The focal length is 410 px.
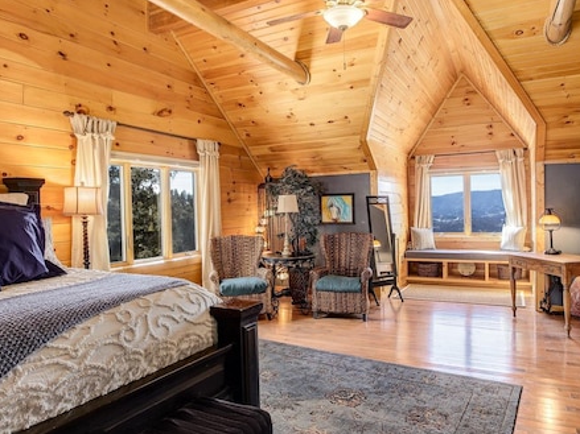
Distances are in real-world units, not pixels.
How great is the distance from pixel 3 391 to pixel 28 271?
1389 mm

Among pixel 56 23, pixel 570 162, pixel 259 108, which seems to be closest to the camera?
pixel 56 23

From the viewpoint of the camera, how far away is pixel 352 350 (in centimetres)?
380

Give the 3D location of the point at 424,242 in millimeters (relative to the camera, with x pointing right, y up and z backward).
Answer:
(2309, -427, -6941)

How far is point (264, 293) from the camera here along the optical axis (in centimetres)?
485

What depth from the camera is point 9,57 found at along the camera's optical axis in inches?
140

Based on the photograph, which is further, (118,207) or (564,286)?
(118,207)

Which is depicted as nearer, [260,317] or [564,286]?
[564,286]

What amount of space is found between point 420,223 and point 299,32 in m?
4.09

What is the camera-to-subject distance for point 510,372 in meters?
3.16

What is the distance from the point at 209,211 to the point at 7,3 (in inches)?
114

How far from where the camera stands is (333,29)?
10.4ft

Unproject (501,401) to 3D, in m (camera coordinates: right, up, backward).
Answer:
(1.41, -1.23, -2.69)

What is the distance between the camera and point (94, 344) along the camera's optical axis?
1629mm

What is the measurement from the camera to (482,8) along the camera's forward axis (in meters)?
3.61

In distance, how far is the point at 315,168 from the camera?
20.6 feet

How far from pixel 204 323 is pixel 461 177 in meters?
6.10

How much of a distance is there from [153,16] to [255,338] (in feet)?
13.1

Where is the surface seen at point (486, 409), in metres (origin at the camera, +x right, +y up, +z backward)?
(1.27, -1.24, -2.60)

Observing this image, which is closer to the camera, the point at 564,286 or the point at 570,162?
the point at 564,286

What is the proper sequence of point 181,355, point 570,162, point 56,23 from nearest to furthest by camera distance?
point 181,355
point 56,23
point 570,162

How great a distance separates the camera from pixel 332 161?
604cm

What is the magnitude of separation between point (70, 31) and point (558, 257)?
539 cm
